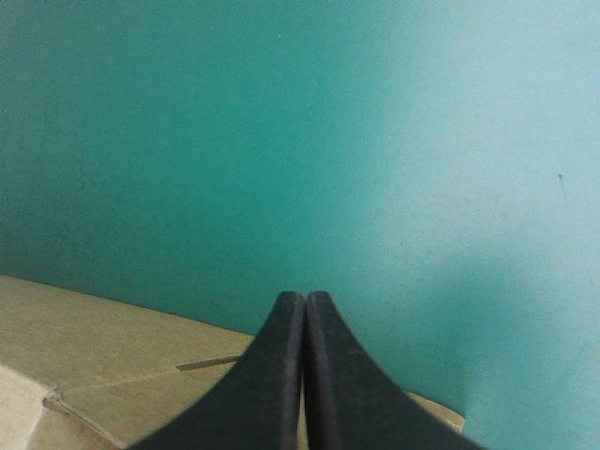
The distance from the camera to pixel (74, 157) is 15 inches.
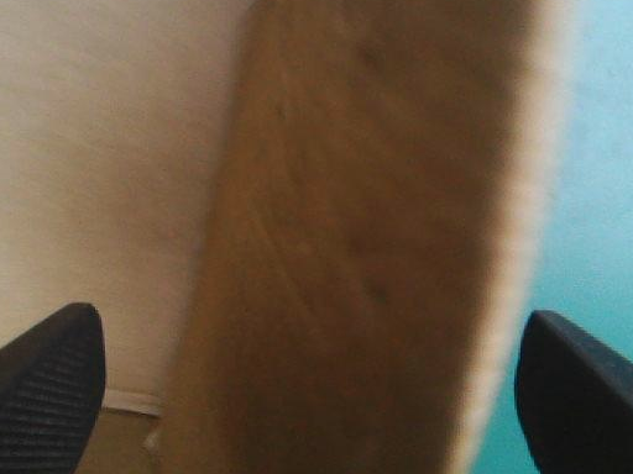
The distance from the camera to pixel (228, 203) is 6 inches.
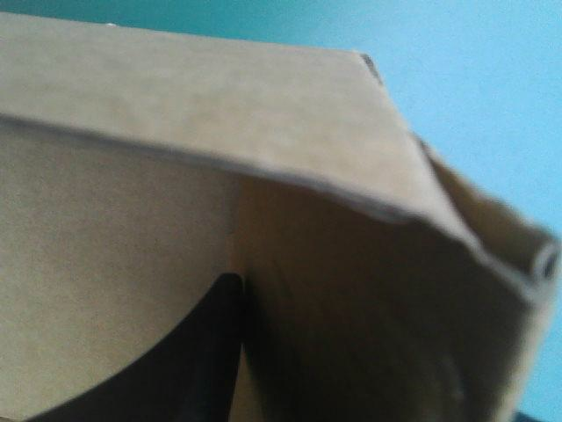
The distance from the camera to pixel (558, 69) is 7 inches.
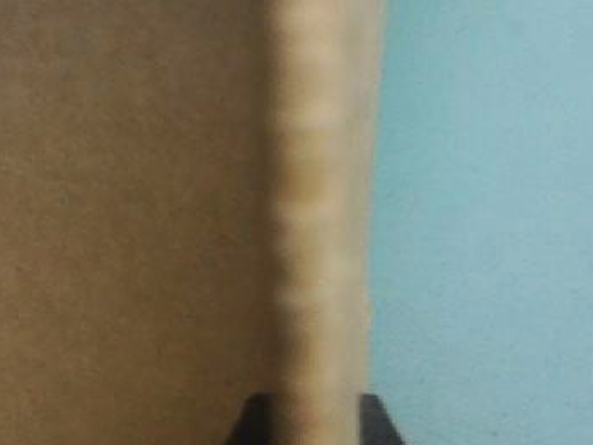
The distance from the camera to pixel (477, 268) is 16 inches.
